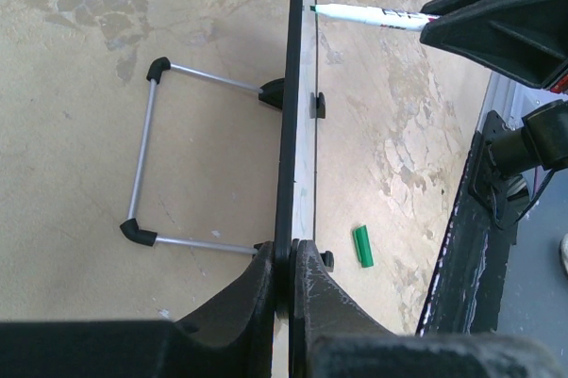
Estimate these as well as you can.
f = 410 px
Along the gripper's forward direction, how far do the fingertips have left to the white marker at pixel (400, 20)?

About 14.1cm

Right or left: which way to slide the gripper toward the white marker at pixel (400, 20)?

Right

